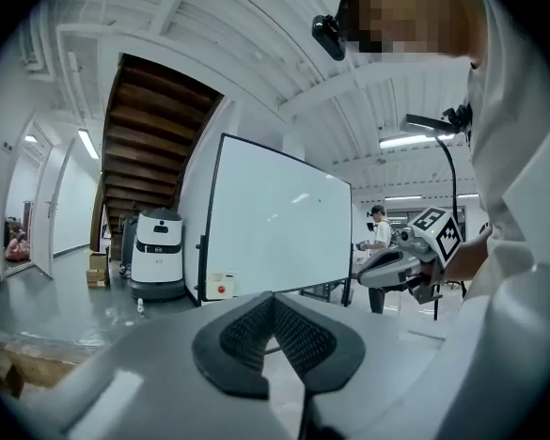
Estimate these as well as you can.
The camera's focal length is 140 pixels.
Where along the depth axis is the surface at 350,178, counting from the camera (centimetres)?
The camera is 365 cm from the surface at 350,178.
Which is the more faraway one, the surface at 188,136 or the surface at 153,275?
Probably the surface at 188,136.
The surface at 280,213 — depth (centimetres)?
87 cm, roughly.
How much distance separates the camera from the surface at 163,300 (centimetres)?
About 123 cm from the camera.
